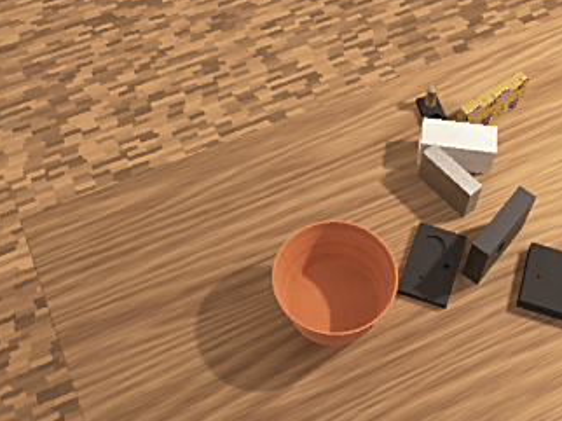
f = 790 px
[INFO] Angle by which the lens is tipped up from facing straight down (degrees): 31
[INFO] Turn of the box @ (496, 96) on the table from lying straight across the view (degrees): 34
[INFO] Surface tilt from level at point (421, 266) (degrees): 1
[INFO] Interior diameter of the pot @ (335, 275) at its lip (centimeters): 15.6
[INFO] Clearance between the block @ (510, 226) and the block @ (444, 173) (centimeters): 4.4
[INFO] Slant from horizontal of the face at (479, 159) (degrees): 89
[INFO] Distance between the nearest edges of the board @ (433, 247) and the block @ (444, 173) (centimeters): 3.4
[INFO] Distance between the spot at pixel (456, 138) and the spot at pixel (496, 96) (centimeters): 10.2
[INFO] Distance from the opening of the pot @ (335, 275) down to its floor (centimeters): 7.9
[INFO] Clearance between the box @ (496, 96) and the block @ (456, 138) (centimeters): 0.9
